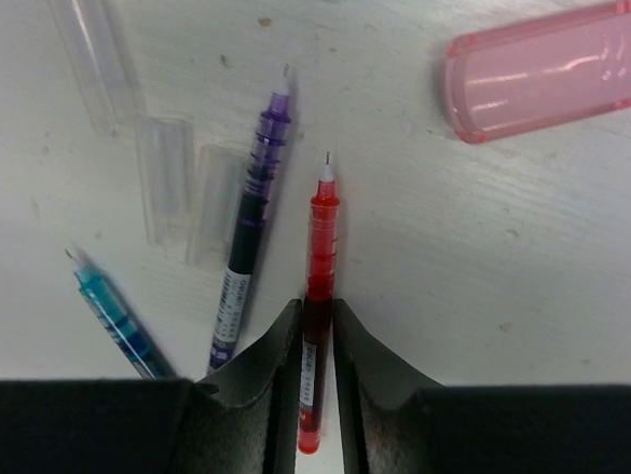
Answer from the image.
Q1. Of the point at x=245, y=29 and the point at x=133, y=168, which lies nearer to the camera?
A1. point at x=245, y=29

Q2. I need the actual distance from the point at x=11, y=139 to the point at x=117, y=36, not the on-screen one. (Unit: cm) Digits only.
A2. 5.3

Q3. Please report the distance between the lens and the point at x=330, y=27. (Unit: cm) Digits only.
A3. 11.4

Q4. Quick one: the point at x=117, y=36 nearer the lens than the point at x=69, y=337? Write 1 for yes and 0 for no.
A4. 1

